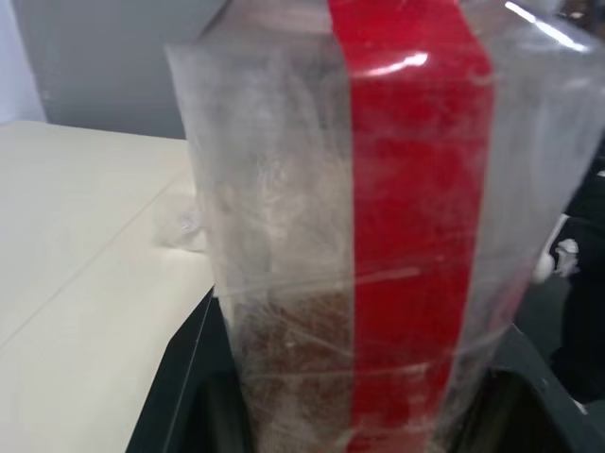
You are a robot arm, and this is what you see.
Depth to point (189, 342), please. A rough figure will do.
0.06 meters.
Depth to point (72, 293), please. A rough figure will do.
0.33 meters.
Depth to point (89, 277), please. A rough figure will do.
0.35 meters.
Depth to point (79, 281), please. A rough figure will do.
0.35 meters.
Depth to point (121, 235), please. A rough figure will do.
0.41 meters.
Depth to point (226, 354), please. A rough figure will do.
0.06 meters.
